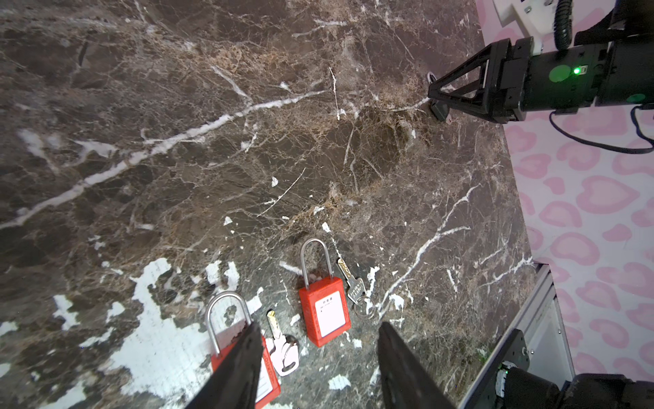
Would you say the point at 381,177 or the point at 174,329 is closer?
the point at 174,329

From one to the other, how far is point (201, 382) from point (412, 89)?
0.387 m

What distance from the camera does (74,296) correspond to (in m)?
0.141

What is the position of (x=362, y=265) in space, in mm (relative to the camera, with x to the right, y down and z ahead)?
(50, 64, 257)

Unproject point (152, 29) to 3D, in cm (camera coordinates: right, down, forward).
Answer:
(-12.5, -12.4, 17.3)

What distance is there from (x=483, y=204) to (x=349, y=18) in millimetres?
356

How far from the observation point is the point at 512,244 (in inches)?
17.69

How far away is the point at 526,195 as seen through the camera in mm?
535

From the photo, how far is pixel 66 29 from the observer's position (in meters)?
0.149

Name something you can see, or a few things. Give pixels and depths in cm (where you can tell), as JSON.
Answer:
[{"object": "key", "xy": [281, 342], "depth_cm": 20.1}, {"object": "small grey lock", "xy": [440, 110]}]

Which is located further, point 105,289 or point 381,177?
point 381,177

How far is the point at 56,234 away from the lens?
139 millimetres

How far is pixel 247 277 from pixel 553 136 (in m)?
0.645

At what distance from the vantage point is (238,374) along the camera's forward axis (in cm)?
6.7

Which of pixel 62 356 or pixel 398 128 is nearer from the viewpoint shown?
pixel 62 356

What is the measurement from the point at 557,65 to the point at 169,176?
37.7cm

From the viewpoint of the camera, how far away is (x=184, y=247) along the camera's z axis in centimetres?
17.2

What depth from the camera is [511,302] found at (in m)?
0.430
